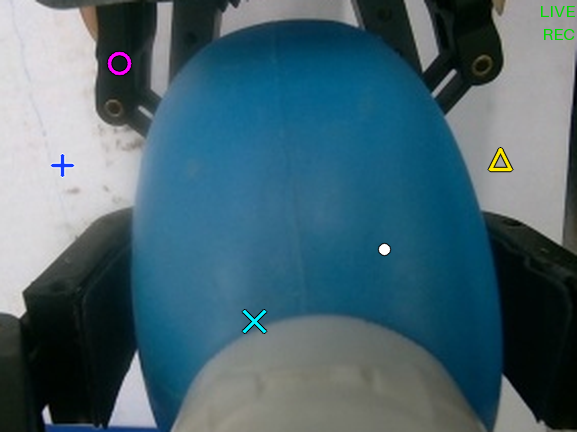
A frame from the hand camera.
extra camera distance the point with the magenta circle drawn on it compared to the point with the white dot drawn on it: 4.1cm
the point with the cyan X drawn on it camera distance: 6.3cm
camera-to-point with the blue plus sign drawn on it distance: 27.0cm
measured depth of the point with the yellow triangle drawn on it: 24.7cm
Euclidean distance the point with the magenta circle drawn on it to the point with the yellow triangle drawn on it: 21.1cm
